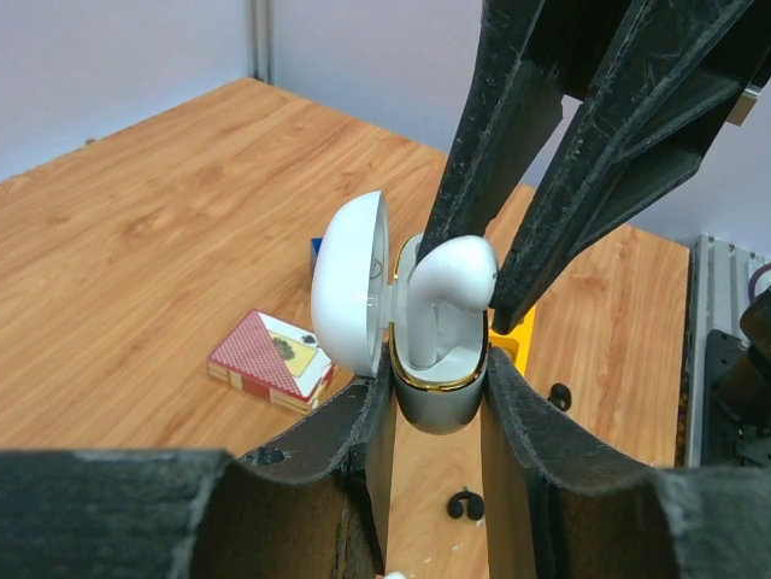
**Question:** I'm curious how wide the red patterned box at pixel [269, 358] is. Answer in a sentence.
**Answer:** The span of the red patterned box at pixel [269, 358] from edge to edge is 3.6 inches.

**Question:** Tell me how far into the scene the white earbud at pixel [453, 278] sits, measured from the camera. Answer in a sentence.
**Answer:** Along the camera's viewing axis, the white earbud at pixel [453, 278] is 3.8 inches out.

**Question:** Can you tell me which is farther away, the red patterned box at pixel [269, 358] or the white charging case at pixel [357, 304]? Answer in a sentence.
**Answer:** Of the red patterned box at pixel [269, 358] and the white charging case at pixel [357, 304], the more distant from the viewpoint is the red patterned box.

